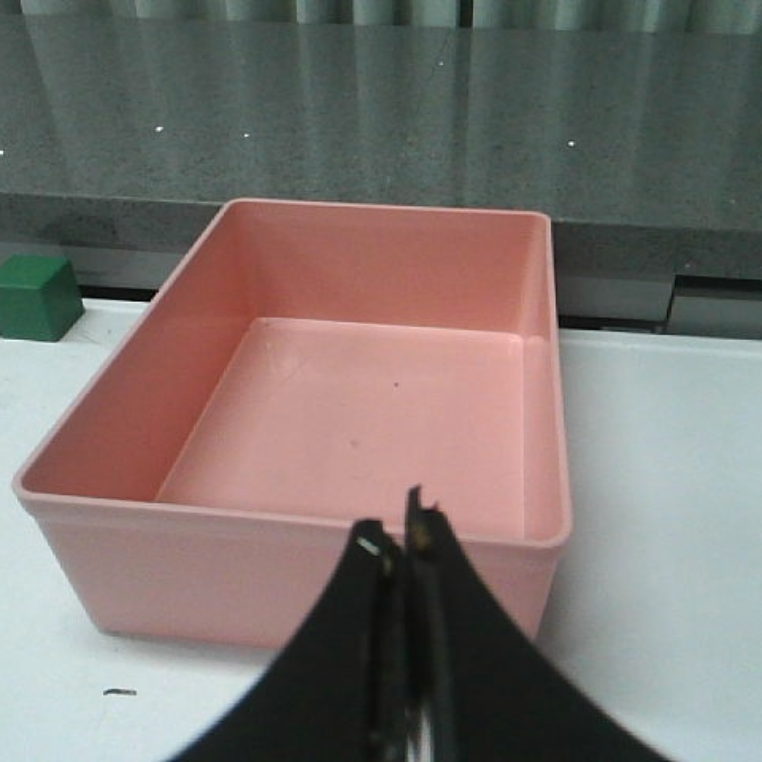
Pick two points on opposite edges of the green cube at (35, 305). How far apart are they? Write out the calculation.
Actual span ≈ 7.4 cm
Opposite edges: (20, 254), (46, 340)
Span in the image = √((46 − 20)² + (340 − 254)²) = 90 px
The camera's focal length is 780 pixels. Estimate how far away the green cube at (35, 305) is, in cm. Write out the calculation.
Depth = focal length × actual span / span in the image = 780 × 7.4 / 90 = 64.1 cm
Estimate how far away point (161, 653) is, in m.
0.38
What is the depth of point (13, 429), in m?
0.53
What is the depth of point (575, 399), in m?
0.54
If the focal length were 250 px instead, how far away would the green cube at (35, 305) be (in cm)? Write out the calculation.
Depth = focal length × actual span / span in the image = 250 × 7.4 / 90 = 20.6 cm
